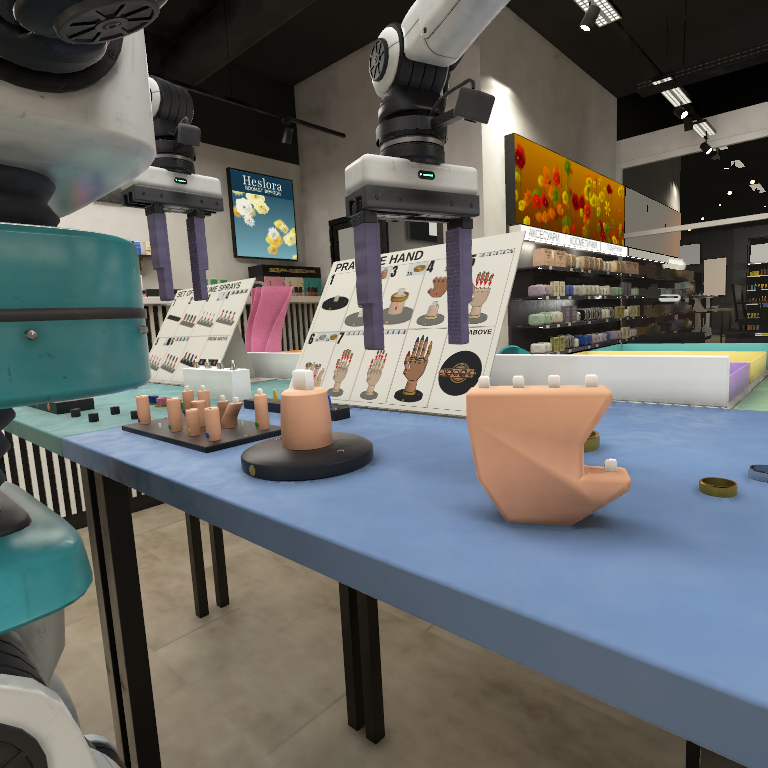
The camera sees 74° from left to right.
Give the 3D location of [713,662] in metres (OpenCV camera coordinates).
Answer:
(0.132, 0.111, 0.203)

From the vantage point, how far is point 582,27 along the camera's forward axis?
147.71 inches

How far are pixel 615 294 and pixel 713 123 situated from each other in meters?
2.61

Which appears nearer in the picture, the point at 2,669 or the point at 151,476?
the point at 2,669

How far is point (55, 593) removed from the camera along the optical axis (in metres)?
0.33

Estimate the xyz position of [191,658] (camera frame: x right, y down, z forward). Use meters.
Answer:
(-0.587, 0.837, 1.550)

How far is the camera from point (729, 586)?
0.841 ft

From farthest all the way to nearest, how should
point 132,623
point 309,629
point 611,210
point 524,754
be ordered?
1. point 611,210
2. point 309,629
3. point 524,754
4. point 132,623

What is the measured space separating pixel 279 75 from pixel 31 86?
7.20 metres

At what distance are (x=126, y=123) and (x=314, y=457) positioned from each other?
299 millimetres

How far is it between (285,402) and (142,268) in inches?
219.57

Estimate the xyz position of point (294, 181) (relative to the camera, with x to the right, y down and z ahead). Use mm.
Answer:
(-1189, -2690, 6751)

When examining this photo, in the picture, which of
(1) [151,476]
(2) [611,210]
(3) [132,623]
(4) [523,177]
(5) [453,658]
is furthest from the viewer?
(2) [611,210]

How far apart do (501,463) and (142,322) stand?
0.958ft

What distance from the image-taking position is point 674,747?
1150 millimetres

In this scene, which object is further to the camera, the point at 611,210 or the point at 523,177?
the point at 611,210

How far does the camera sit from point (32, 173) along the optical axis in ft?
1.25

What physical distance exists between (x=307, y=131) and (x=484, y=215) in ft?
9.82

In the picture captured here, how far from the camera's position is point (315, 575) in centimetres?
202.1

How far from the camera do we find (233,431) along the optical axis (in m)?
0.67

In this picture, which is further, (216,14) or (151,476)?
(216,14)

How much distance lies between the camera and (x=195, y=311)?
1.43 meters

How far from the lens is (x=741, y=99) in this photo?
6636 mm
